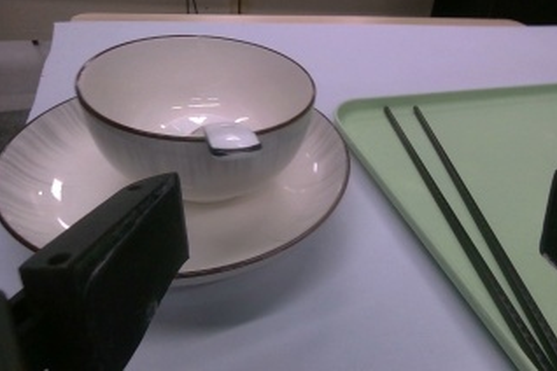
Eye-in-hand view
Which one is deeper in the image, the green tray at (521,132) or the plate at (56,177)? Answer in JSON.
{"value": "green tray"}
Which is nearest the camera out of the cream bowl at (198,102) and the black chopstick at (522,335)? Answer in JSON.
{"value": "black chopstick"}
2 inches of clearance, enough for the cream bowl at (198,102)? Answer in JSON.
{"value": false}
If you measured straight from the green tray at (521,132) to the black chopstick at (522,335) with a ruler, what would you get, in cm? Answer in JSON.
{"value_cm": 21.6}
